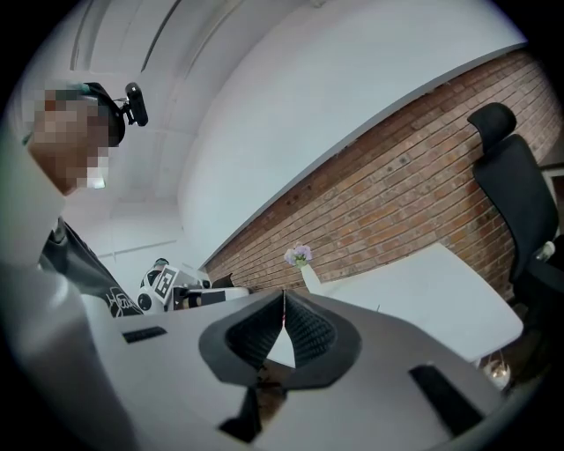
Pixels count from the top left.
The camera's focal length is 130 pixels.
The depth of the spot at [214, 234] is 59 inches.
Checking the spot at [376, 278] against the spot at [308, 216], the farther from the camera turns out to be the spot at [308, 216].
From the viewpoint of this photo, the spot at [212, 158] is 52 inches away.
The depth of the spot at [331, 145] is 23 inches.
